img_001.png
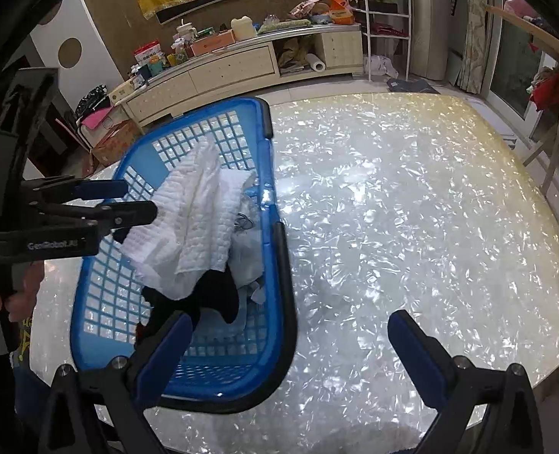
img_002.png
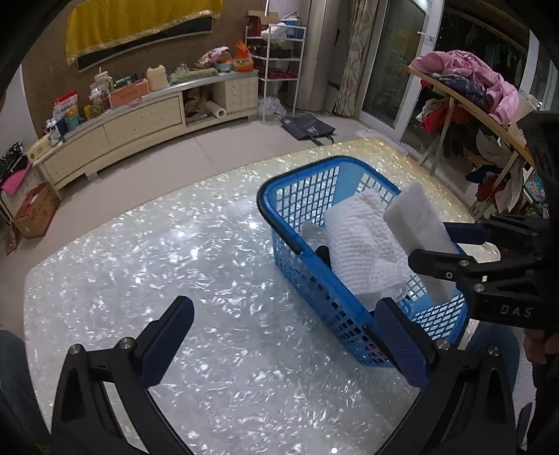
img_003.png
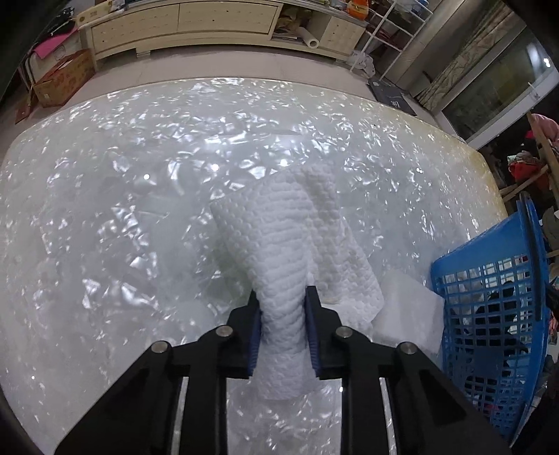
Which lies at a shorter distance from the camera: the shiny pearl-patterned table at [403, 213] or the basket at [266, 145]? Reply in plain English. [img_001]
Measured from the camera, the closer of the shiny pearl-patterned table at [403, 213] and the basket at [266, 145] is the basket.
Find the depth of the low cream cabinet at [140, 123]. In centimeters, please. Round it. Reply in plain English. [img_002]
Along the camera's viewing axis, the low cream cabinet at [140, 123] is 104cm out.
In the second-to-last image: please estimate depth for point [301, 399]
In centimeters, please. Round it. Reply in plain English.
Seen from the camera, point [301, 399] lies at a depth of 21cm.
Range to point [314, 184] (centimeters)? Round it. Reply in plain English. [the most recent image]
Looking through the camera, point [314, 184] is about 12cm away.
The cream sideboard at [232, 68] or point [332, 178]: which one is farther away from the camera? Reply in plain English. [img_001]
In terms of distance to the camera, between the cream sideboard at [232, 68] and point [332, 178] the larger belongs to the cream sideboard at [232, 68].
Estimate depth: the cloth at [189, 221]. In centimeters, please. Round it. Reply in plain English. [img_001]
The cloth at [189, 221] sits 18cm from the camera.
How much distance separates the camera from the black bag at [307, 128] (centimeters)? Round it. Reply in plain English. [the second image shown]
Along the camera's viewing axis, the black bag at [307, 128] is 147cm out.
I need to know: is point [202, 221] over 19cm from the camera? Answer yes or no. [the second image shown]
Yes
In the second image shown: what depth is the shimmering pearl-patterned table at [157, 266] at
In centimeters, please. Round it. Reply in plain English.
The camera depth at the shimmering pearl-patterned table at [157, 266] is 30cm.
